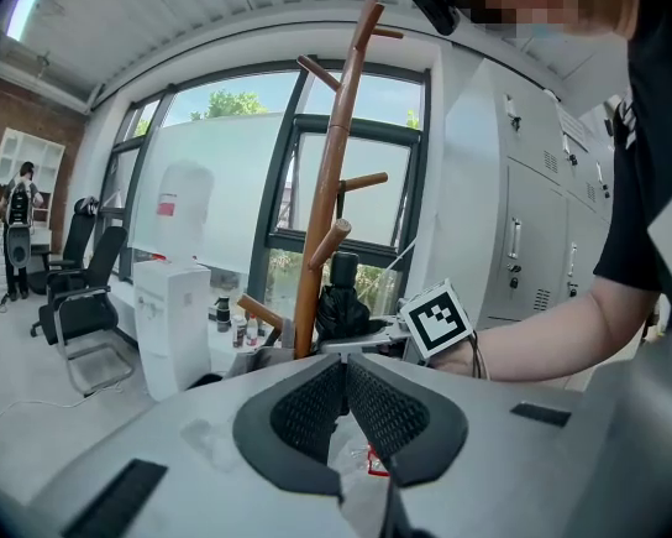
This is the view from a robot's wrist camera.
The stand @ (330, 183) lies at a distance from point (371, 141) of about 1.199 m.
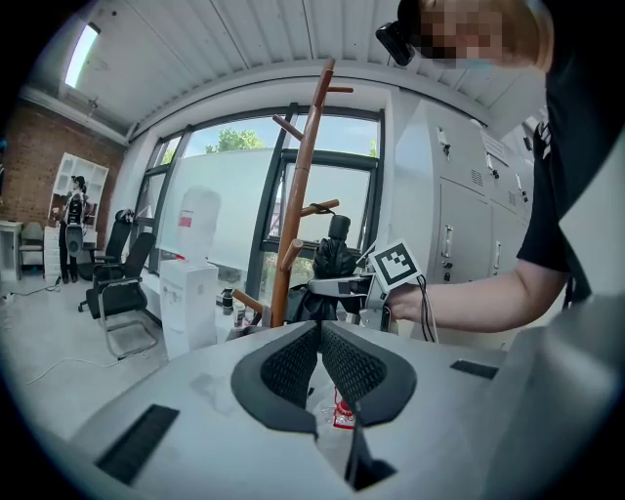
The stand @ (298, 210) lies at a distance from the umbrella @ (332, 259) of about 0.115 m.
